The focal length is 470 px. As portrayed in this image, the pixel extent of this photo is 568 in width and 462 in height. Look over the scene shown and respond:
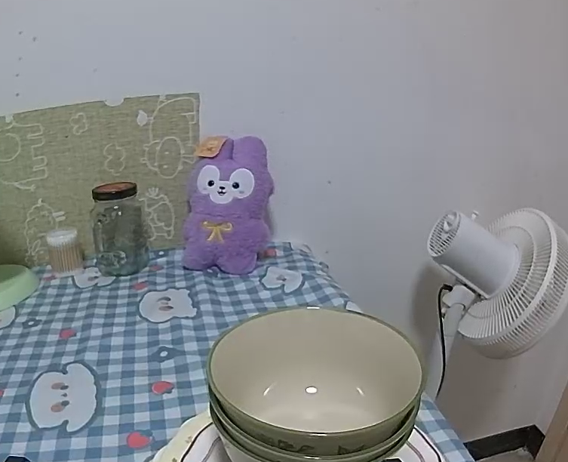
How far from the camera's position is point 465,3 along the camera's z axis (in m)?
0.817

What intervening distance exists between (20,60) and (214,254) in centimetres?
46.2

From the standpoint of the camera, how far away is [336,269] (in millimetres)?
905

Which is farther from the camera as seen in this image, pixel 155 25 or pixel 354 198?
pixel 354 198

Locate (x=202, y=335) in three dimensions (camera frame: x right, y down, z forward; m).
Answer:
(-0.096, 0.123, 0.532)

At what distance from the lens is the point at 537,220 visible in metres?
0.766

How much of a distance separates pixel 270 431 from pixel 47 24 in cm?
72.5

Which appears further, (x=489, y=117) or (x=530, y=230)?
(x=489, y=117)

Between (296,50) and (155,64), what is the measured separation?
0.238 m

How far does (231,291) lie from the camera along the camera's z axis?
2.129 ft

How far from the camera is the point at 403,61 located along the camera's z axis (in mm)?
823

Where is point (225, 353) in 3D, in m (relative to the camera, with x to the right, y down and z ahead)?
(-0.035, 0.074, 0.273)

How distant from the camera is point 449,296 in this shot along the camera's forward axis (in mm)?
799

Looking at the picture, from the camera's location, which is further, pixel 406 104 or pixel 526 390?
pixel 526 390

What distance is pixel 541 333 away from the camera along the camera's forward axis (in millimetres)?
685

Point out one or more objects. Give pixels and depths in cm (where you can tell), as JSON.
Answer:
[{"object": "cotton-swab tub", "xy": [64, 251], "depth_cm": 68.3}, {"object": "glass jar", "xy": [121, 232]}, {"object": "white fan", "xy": [501, 281], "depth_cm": 76.1}, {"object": "purple plush", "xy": [226, 205], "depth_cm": 70.2}, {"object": "blue checked tablecloth", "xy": [87, 424], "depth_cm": 36.6}]

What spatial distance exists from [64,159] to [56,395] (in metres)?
0.447

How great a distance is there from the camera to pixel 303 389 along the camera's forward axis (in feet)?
0.941
